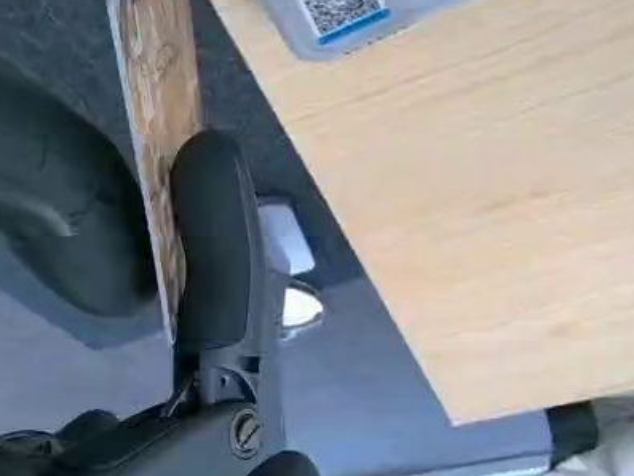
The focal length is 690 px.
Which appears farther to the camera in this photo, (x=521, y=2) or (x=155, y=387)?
(x=155, y=387)

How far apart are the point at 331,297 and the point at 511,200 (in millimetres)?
1398

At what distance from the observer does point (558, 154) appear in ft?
1.07

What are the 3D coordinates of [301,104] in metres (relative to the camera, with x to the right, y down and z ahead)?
(-0.008, -0.052, 0.277)

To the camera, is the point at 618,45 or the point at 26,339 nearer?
the point at 618,45

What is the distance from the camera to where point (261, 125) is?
1.21 meters

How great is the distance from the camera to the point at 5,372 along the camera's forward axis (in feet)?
6.34

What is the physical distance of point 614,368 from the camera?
53.6 centimetres

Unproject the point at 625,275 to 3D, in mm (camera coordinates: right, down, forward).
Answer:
(170, 23, 424)

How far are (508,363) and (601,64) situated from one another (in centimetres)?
27.4

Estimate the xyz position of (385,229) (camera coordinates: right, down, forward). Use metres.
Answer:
(0.032, -0.004, 0.357)

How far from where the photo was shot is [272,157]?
1.28 metres

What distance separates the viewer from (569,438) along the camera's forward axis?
87.0cm

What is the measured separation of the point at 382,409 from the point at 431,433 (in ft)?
1.20

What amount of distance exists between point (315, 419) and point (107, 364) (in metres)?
0.80

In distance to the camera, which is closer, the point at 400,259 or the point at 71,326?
the point at 400,259

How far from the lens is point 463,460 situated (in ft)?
9.85

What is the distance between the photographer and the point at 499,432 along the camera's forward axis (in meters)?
2.72

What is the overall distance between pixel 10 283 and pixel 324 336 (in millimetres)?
839

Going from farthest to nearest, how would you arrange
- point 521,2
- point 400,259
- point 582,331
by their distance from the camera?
point 582,331 → point 400,259 → point 521,2

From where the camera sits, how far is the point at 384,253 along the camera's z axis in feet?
1.22

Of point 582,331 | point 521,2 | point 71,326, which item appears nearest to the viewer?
point 521,2
